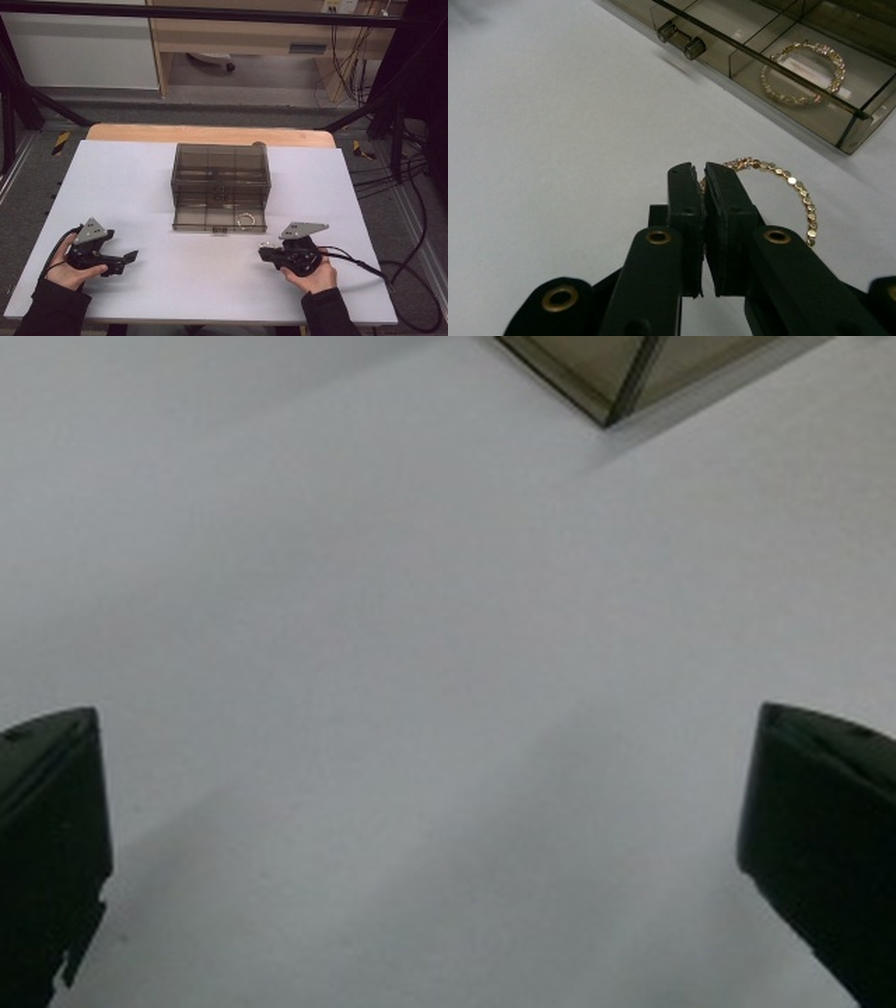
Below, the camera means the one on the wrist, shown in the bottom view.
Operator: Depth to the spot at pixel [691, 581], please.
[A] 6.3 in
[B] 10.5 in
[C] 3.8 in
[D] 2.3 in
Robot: A
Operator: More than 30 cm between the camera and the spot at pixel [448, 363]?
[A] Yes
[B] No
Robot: B
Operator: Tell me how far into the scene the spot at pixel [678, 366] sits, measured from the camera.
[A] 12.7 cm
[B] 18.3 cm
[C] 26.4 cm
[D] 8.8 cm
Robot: B
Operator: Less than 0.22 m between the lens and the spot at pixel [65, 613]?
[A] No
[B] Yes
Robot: B
